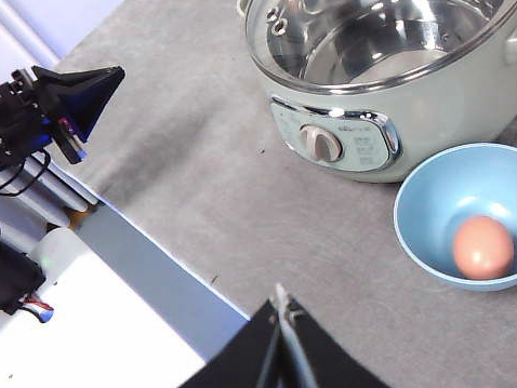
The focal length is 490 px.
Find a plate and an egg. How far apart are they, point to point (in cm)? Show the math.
Plate: at (436, 189), depth ≈ 40.4 cm
Egg: at (485, 245), depth ≈ 36.1 cm
Difference in the image plane ≈ 4.9 cm
Depth difference = 40.4 - 36.1 = 4.3 cm
Straight-line distance = √(difference in the image plane² + depth difference²) = √(4.9² + 4.3²) = 6.5 cm
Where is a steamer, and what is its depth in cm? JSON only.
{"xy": [436, 109], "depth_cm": 36.3}
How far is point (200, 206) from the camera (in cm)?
53.7
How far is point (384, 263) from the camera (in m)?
0.42
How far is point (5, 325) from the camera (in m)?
0.56
